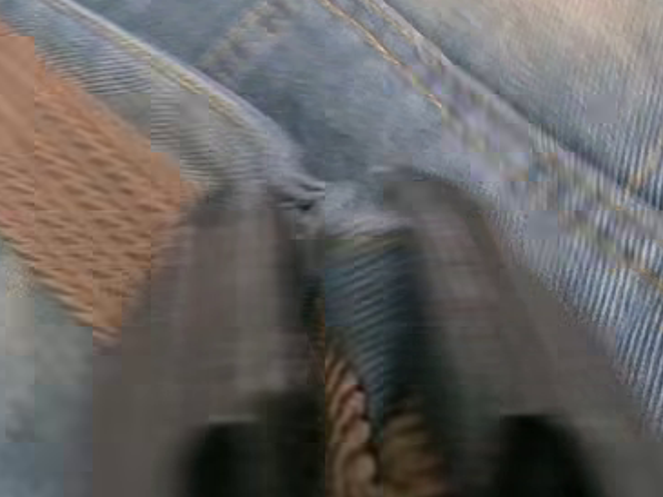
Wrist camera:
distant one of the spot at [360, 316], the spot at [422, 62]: The spot at [422, 62]
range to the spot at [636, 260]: 4 inches
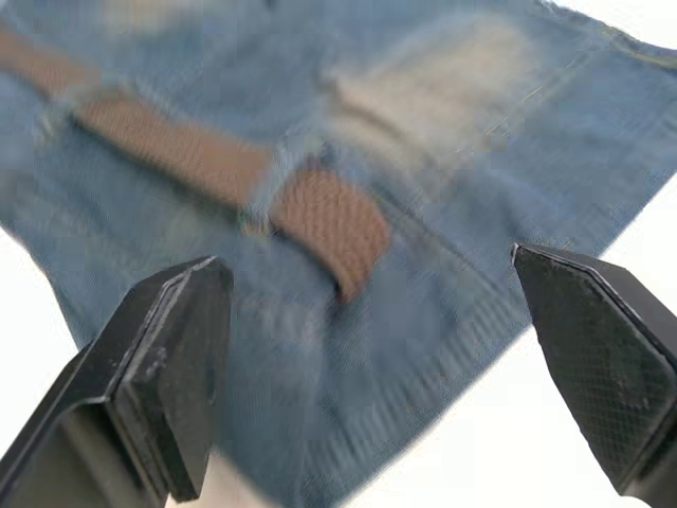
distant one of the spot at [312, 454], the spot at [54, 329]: The spot at [54, 329]
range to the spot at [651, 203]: 9 inches
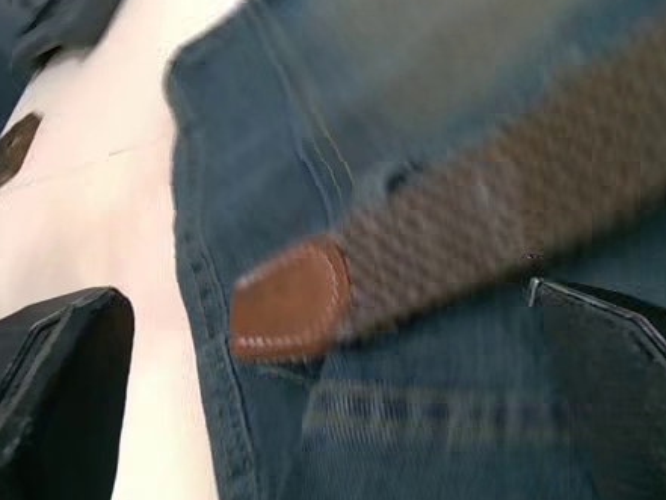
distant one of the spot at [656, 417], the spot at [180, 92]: The spot at [180, 92]
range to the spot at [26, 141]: 24 inches
